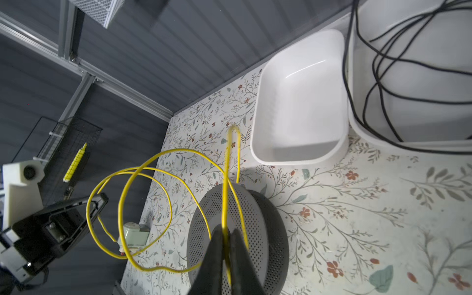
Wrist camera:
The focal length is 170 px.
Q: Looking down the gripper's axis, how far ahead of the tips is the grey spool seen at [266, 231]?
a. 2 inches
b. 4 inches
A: b
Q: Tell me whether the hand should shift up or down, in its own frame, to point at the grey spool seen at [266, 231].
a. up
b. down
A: b
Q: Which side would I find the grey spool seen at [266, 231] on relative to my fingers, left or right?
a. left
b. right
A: b
